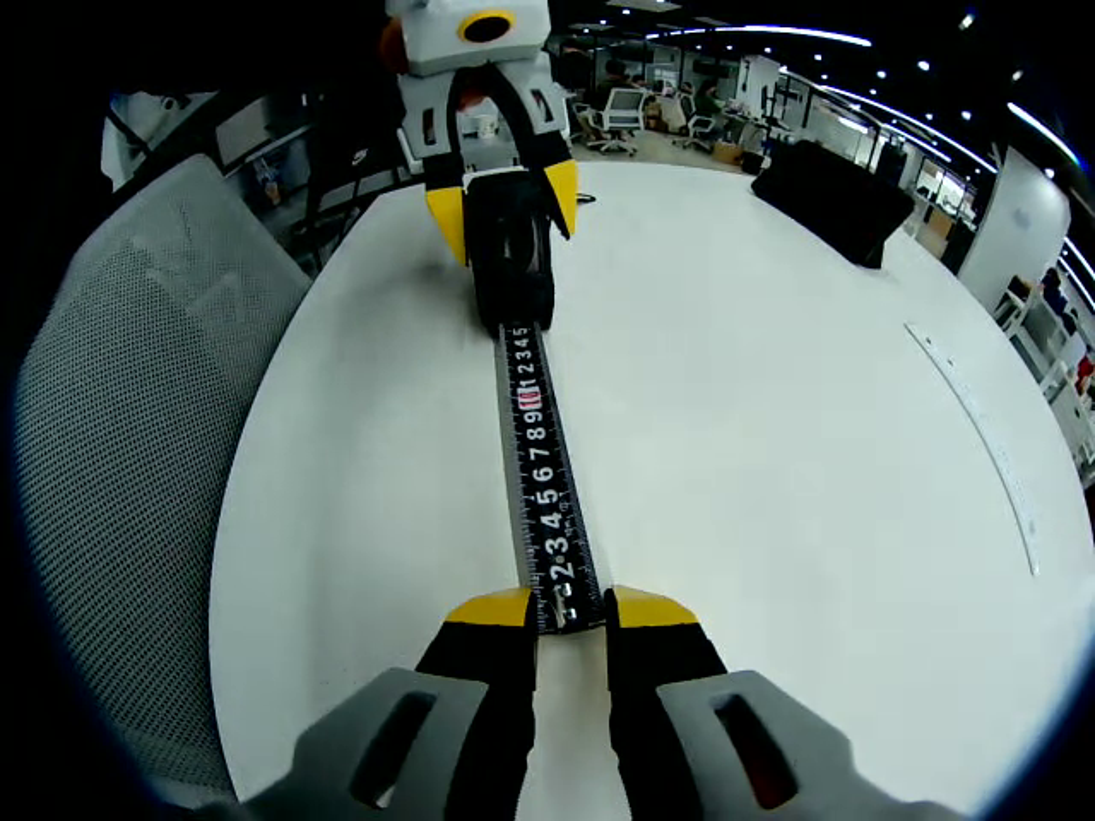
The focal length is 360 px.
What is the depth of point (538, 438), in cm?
15.6
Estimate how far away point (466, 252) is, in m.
0.186
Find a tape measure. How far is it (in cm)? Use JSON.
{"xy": [553, 529], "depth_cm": 12.9}
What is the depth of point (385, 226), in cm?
34.3
